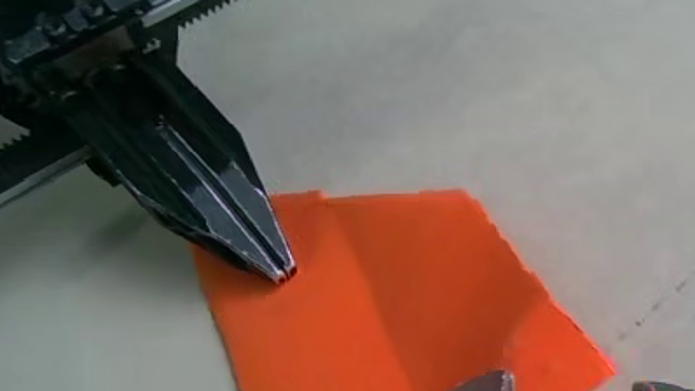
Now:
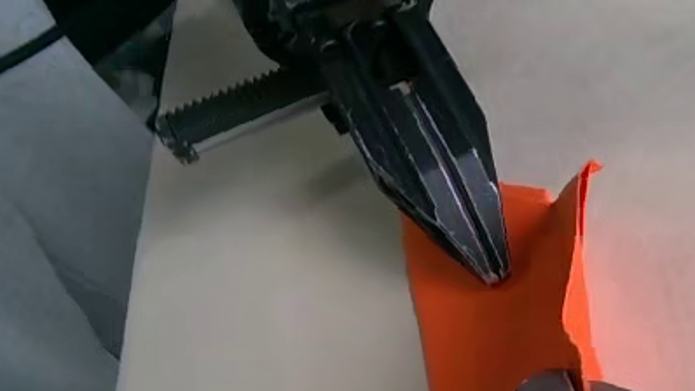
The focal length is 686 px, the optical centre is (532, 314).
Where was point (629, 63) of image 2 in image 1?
[376, 69]
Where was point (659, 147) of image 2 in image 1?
[412, 136]
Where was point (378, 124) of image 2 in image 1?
[138, 164]
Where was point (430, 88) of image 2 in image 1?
[181, 118]
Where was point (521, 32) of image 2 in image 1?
[275, 59]
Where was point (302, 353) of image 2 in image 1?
out of view
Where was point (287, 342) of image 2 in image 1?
out of view
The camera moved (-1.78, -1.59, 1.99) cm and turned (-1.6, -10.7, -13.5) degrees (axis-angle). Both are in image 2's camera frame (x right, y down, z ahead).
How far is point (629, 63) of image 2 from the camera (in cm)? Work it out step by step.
Same point in image 1: (376, 69)
Lens distortion: small
Without the rotation = (376, 69) rotated by (1.6, 10.7, 13.5) degrees = (567, 37)
Shift in x = 567 - 629 = -62 px
Pixels from centre = 567 - 532 = 35 px
Depth = (focal length × move right - pixels from centre × move ahead) / shift = (686 × (-1.78) - 35 × 1.99) / (-62) = (-1221.08 - 69.65) / (-62) = -1290.73 / (-62) = 20.8 cm
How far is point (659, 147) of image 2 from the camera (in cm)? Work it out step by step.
Same point in image 1: (412, 136)
Lens distortion: small
Without the rotation = (412, 136) rotated by (1.6, 10.7, 13.5) degrees = (587, 109)
Shift in x = 587 - 659 = -72 px
Pixels from centre = 587 - 532 = 55 px
Depth = (focal length × move right - pixels from centre × move ahead) / shift = (686 × (-1.78) - 55 × 1.99) / (-72) = (-1221.08 - 109.45) / (-72) = -1330.53 / (-72) = 18.5 cm
